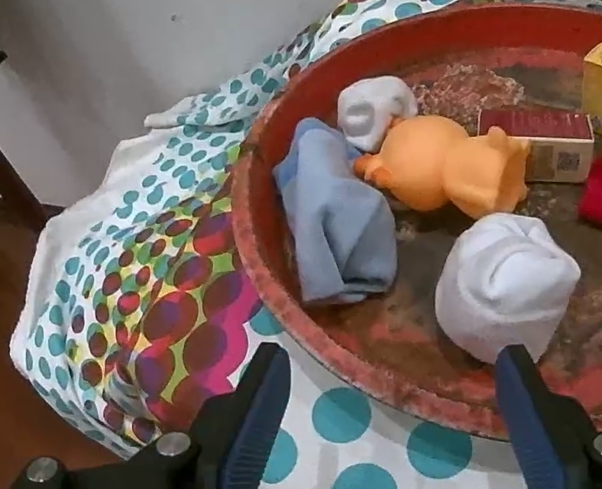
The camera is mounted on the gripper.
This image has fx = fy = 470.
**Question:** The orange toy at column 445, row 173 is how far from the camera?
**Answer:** 20.6 cm

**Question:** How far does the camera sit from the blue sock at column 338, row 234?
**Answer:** 19.2 cm

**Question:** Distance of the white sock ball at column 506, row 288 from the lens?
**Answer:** 14.1 cm

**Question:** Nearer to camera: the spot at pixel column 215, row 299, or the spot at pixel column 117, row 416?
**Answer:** the spot at pixel column 215, row 299

